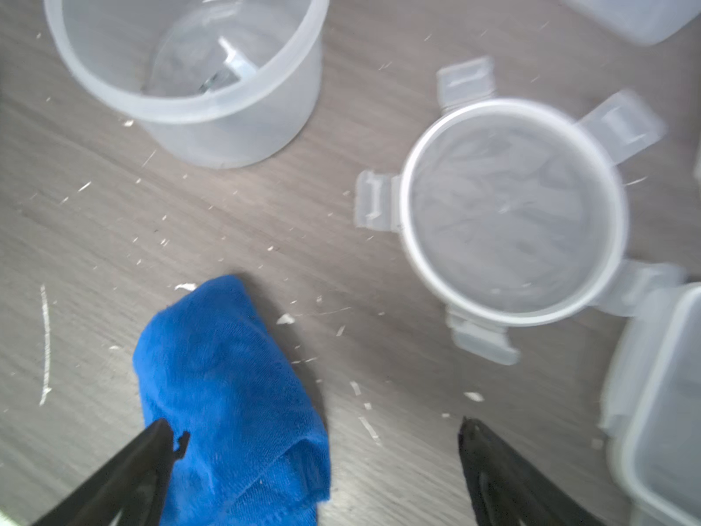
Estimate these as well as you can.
To grasp the blue microfibre cloth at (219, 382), the jaws have to slide left.
The along-axis distance from the fingertips to the blue microfibre cloth works out to 5.5 cm.
